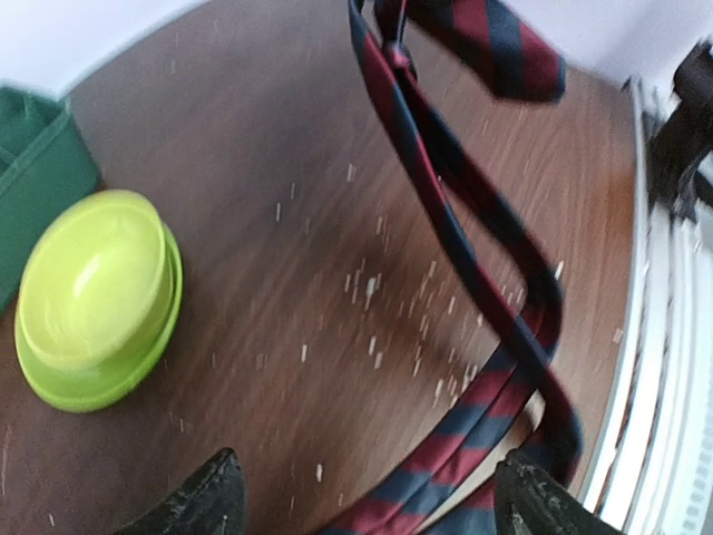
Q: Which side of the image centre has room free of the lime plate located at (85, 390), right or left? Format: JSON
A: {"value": "right"}
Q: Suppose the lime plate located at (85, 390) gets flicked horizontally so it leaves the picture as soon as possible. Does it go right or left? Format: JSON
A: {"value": "left"}
